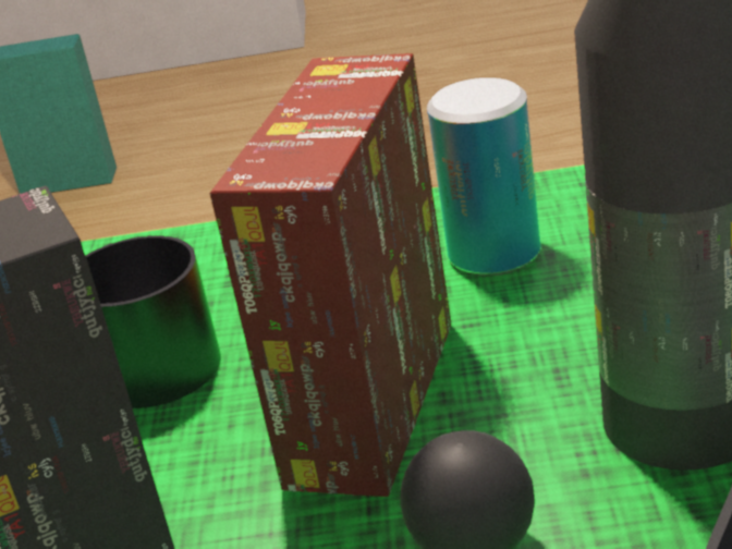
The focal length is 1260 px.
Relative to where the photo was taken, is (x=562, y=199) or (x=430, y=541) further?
(x=562, y=199)

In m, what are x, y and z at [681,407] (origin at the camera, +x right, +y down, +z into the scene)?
(0.162, 0.069, 0.646)

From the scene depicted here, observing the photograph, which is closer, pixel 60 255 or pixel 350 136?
pixel 60 255

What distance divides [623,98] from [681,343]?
133 mm

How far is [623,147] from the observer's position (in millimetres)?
583

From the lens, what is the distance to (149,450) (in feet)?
2.473

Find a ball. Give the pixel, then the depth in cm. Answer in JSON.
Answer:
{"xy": [467, 493], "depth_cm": 59.1}

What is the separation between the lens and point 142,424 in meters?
0.778

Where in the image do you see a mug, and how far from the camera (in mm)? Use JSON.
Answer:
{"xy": [159, 322], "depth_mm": 767}

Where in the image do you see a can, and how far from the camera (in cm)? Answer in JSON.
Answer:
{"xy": [485, 175], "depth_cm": 82.3}

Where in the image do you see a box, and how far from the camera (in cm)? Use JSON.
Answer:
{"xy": [338, 271], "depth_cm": 61.2}

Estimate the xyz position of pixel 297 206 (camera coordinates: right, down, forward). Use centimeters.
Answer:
(-3.2, -3.2, 59.8)

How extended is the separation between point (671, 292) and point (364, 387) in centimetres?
16.1

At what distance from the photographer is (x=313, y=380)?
653mm

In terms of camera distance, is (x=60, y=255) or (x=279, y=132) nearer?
(x=60, y=255)

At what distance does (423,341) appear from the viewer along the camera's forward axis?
75.1 cm

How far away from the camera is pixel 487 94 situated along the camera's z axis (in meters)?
0.829

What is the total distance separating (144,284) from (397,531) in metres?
0.279

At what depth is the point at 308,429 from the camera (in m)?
0.672

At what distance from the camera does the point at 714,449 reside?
0.659m

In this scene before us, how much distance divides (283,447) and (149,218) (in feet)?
6.236
